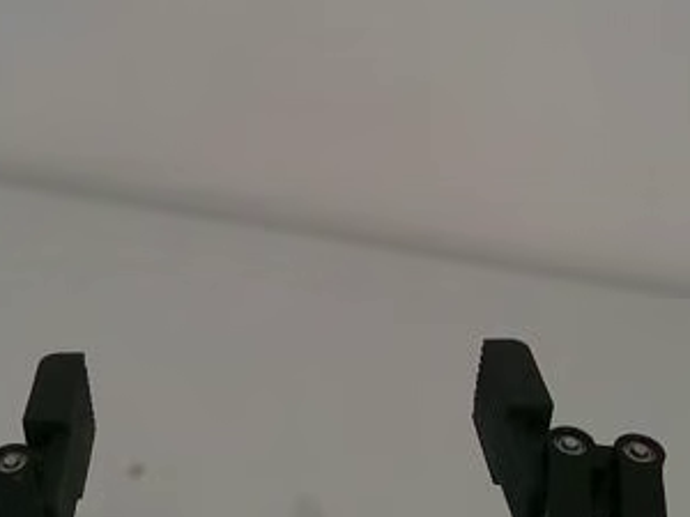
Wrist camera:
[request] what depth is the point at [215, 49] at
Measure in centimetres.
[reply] 45.3 centimetres
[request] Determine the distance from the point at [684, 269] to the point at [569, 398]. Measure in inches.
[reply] 5.6 inches
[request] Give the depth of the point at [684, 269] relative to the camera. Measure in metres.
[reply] 0.489 metres
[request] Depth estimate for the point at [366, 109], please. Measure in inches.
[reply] 18.2 inches
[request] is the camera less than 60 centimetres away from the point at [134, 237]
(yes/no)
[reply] yes
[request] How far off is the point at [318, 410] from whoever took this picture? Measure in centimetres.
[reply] 36.1 centimetres
